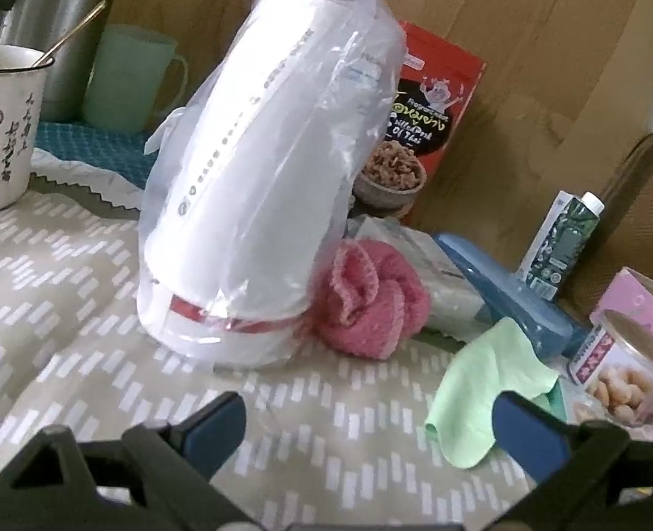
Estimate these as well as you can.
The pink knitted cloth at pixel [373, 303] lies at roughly 22.1 cm from the camera.
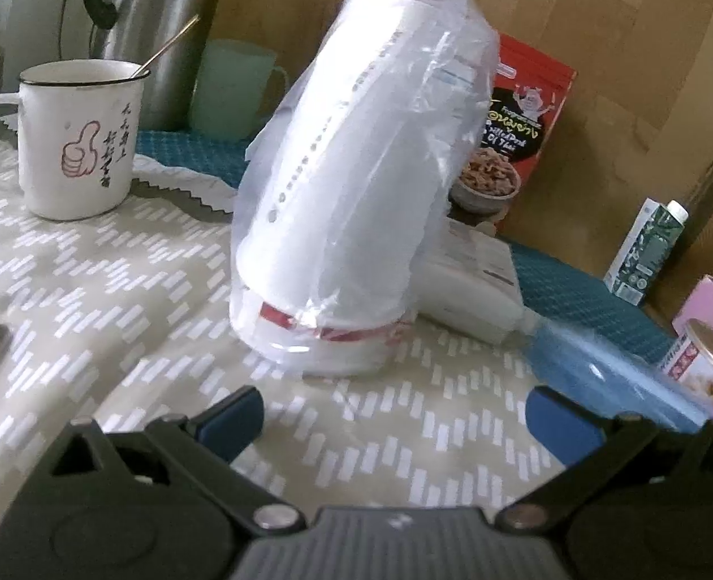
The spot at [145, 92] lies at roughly 35.8 cm from the camera.
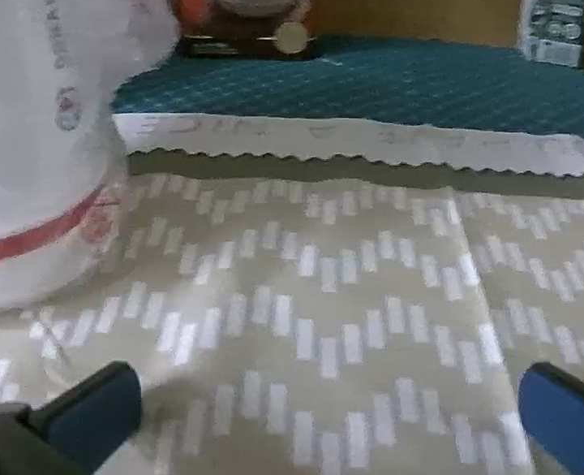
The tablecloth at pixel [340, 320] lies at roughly 18.2 cm from the camera.
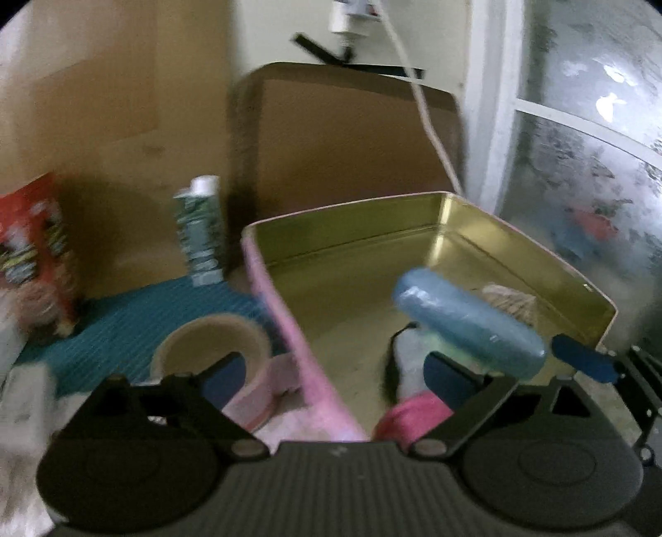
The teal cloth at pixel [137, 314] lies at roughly 31.0 cm from the camera.
